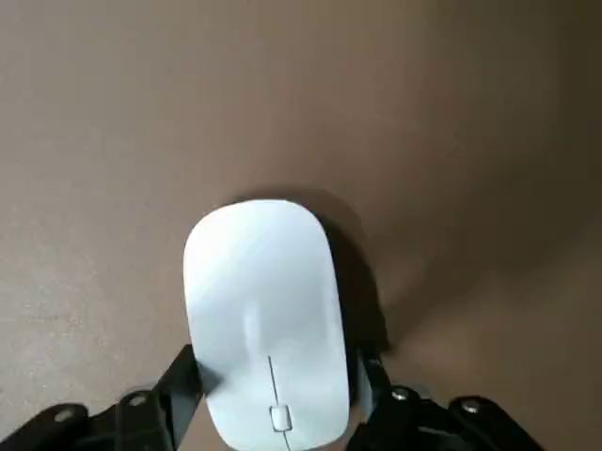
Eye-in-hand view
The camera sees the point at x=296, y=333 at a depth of 5.4 in.
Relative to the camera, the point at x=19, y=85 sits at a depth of 5.4 in.
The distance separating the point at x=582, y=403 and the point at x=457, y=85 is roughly 6.1 in.
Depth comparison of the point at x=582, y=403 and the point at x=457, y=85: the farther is the point at x=582, y=403.
